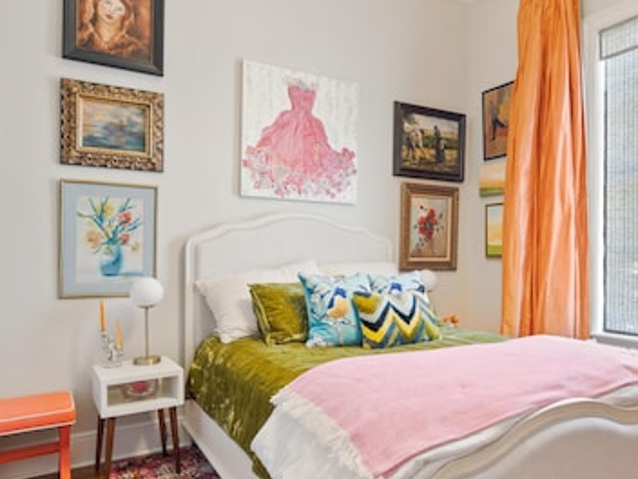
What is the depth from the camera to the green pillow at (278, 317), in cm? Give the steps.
Opposite edges: (278, 282), (278, 345)
Physical span parallel to the image plane: about 31.7 cm
Apparent span = 345 - 282 = 63 px
Focal length: about 480 px
Distance = focal length * physical span / apparent span = 480 * 31.7 / 63 = 241.5 cm
